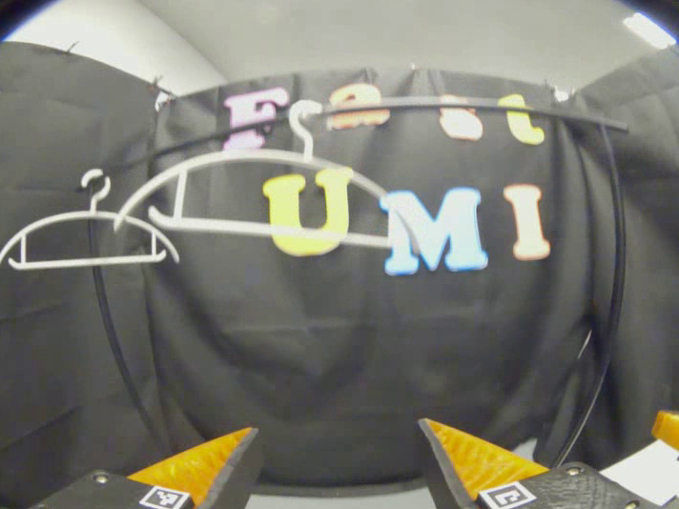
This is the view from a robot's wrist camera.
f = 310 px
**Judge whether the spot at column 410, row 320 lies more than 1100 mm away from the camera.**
no

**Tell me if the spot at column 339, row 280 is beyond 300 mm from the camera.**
yes

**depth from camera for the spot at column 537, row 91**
around 639 mm

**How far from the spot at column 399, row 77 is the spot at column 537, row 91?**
around 435 mm

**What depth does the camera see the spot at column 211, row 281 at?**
around 684 mm

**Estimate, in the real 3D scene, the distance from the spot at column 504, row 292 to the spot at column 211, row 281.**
around 711 mm

